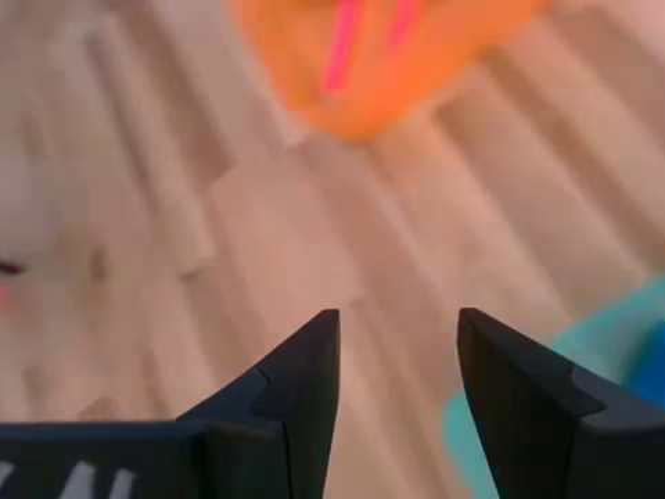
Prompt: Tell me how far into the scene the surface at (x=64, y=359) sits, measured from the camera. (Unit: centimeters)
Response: 38.7

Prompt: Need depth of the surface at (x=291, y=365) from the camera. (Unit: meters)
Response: 0.075

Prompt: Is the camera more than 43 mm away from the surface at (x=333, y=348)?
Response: yep

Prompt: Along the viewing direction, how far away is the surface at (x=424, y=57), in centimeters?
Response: 29.1

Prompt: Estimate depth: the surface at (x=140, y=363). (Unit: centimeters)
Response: 35.1

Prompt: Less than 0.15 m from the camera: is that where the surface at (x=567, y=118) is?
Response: nope

